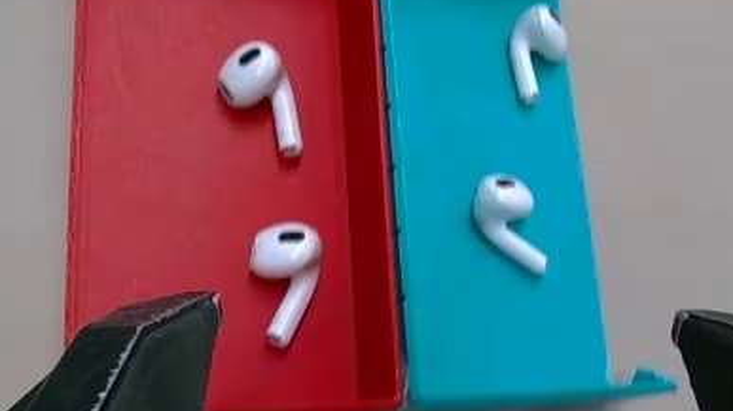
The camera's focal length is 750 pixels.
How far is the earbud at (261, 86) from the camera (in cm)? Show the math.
Physical size ≈ 2.3 cm
Edge pixels: (231, 56), (298, 123)
Size in the image = sqrt((298 - 231)^2 + (123 - 56)^2) = 95 px
Depth = focal length * physical size / size in the image = 750 * 2.3 / 95 = 18.2 cm
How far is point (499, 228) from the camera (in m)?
0.201
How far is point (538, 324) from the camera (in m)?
0.203
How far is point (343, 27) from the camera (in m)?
0.206
